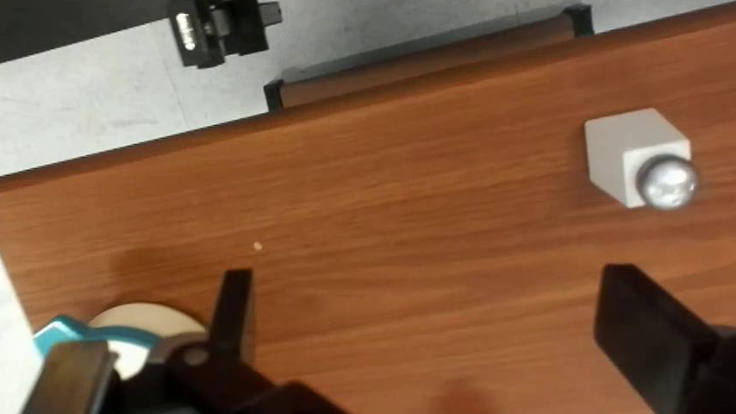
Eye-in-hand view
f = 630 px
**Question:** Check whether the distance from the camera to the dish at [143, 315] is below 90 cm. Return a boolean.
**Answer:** true

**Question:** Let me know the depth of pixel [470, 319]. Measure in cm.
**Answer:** Roughly 41.9 cm from the viewpoint.

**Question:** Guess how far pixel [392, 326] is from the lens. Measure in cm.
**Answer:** That's 42.5 cm.

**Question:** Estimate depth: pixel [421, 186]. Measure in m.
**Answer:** 0.392 m from the camera.

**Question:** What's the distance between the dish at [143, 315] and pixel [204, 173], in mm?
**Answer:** Approximately 105 mm.

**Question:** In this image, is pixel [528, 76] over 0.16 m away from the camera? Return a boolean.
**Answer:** true

